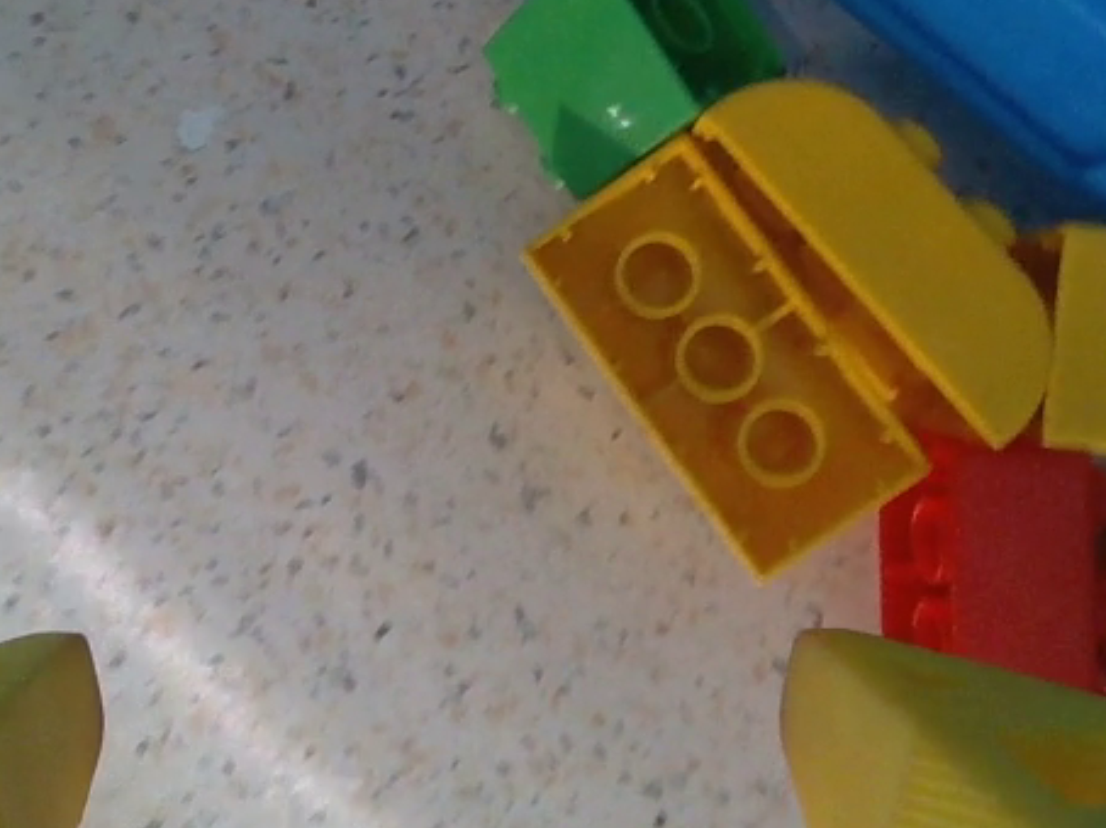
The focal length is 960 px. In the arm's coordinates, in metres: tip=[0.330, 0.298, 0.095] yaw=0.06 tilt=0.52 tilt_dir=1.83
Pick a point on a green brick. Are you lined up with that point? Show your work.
Green brick: pixel (627, 45)
Where the gripper would land: (488, 537)
Gap right in the image ≈ 0.024 m
Gap up in the image ≈ 0.079 m
Image right, in the arm's axes = (cos(yaw), sin(yaw)) = (cos(0.06), sin(0.06)) = (0.998, 0.060)
Image up, in the arm's axes = (-sin(yaw), cos(yaw)) = (-0.060, 0.998)
Move = gap right × image right + gap up × image up = 0.024 × (0.998, 0.060) + 0.079 × (-0.060, 0.998) = (0.019, 0.080) m
New position = tip + move = (0.330, 0.298) + (0.019, 0.080) = (0.349, 0.378) m
Length of the move = √(0.019² + 0.080²) = 0.082 m
Lined up (within 0.02 m)? 0.082 ≥ 0.02, so no
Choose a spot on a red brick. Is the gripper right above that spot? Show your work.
Red brick: pixel (1026, 558)
Where the gripper would land: (488, 537)
Gap right in the image ≈ 0.077 m
Gap up in the image ≈ 0.003 m
Image right, in the arm's axes = (cos(yaw), sin(yaw)) = (cos(0.06), sin(0.06)) = (0.998, 0.060)
Image up, in the arm's axes = (-sin(yaw), cos(yaw)) = (-0.060, 0.998)
Move = gap right × image right + gap up × image up = 0.077 × (0.998, 0.060) + 0.003 × (-0.060, 0.998) = (0.077, 0.008) m
New position = tip + move = (0.330, 0.298) + (0.077, 0.008) = (0.407, 0.306) m
Length of the move = √(0.077² + 0.008²) = 0.077 m
Lined up (within 0.02 m)? 0.077 ≥ 0.02, so no
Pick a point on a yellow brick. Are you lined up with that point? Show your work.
Yellow brick: pixel (744, 371)
Where the gripper would land: (488, 537)
Gap right in the image ≈ 0.042 m
Gap up in the image ≈ 0.030 m
Image right, in the arm's axes = (cos(yaw), sin(yaw)) = (cos(0.06), sin(0.06)) = (0.998, 0.060)
Image up, in the arm's axes = (-sin(yaw), cos(yaw)) = (-0.060, 0.998)
Move = gap right × image right + gap up × image up = 0.042 × (0.998, 0.060) + 0.030 × (-0.060, 0.998) = (0.040, 0.032) m
New position = tip + move = (0.330, 0.298) + (0.040, 0.032) = (0.370, 0.330) m
Length of the move = √(0.040² + 0.032²) = 0.051 m
Lined up (within 0.02 m)? 0.051 ≥ 0.02, so no
